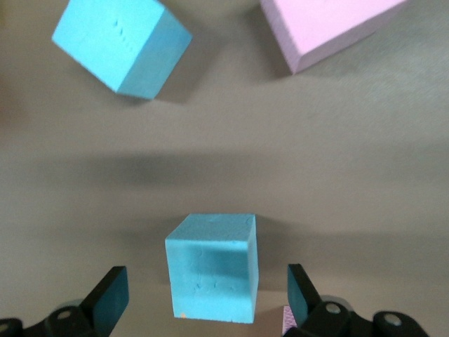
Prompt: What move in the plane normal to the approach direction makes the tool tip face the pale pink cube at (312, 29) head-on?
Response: right 0.059 meters; up 0.138 meters

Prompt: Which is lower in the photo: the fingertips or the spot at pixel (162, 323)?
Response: the spot at pixel (162, 323)

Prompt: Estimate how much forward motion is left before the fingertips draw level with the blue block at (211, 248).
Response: around 0.020 meters

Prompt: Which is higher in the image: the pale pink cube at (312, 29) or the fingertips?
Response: the pale pink cube at (312, 29)

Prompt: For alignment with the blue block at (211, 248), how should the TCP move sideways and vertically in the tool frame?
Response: right 0.001 meters; up 0.004 meters

